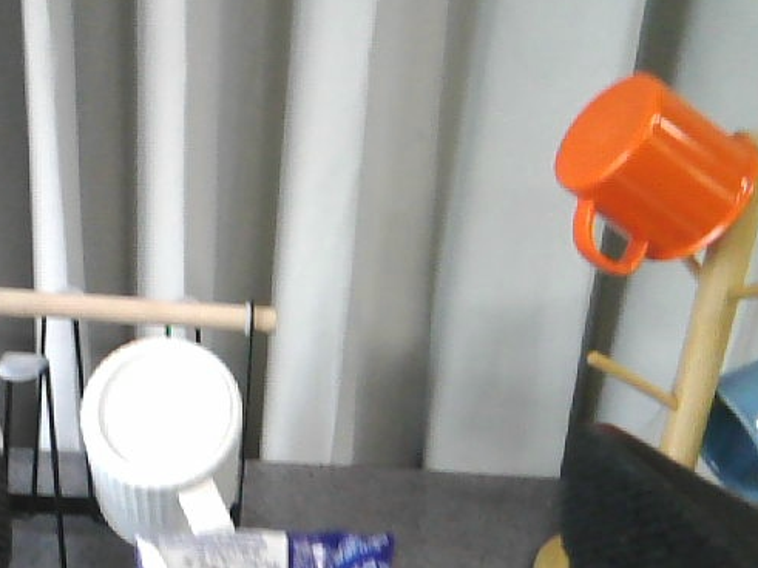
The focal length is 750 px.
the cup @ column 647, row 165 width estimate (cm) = 8.6
